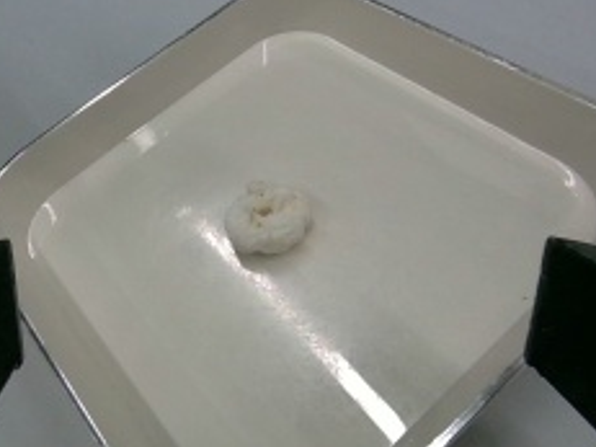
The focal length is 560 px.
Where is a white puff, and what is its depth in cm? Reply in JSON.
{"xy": [269, 215], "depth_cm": 15.7}
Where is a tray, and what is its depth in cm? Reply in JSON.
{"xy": [279, 375], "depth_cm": 14.1}
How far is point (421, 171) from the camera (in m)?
0.166
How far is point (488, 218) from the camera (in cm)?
15.2
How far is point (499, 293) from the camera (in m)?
0.140
